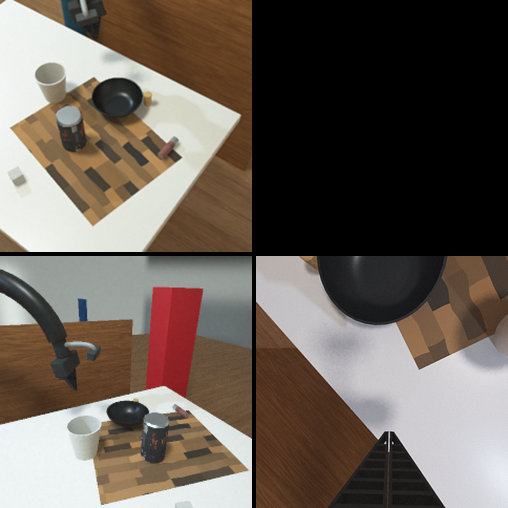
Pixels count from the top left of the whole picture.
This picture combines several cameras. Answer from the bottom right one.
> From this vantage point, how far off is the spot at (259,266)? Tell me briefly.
The range from the camera to the spot at (259,266) is 10.1 in.
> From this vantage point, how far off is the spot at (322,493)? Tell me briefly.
The range from the camera to the spot at (322,493) is 19.5 in.
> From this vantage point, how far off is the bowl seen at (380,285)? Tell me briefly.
The range from the camera to the bowl seen at (380,285) is 8.6 in.
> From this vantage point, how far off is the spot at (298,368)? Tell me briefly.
The range from the camera to the spot at (298,368) is 31.2 in.
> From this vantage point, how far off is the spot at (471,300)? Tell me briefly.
The range from the camera to the spot at (471,300) is 7.9 in.
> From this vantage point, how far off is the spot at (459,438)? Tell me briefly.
The range from the camera to the spot at (459,438) is 9.5 in.
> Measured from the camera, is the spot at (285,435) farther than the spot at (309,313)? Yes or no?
yes
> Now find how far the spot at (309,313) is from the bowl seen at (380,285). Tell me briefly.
From the bowl seen at (380,285) to the spot at (309,313) it is 4.5 in.
